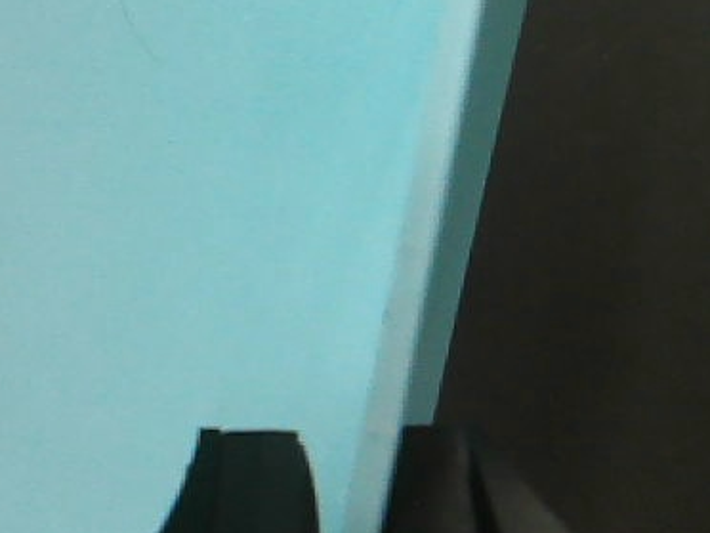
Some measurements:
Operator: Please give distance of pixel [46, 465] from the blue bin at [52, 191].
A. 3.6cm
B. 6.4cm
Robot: B
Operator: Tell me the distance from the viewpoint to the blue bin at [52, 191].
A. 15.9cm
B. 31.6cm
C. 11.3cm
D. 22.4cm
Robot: D
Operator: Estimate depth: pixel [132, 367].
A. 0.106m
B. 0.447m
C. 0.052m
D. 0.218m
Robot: D
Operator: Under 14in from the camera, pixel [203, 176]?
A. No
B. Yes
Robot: B
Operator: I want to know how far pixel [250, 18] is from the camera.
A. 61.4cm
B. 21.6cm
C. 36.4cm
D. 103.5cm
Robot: B
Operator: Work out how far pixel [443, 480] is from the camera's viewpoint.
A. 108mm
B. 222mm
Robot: A
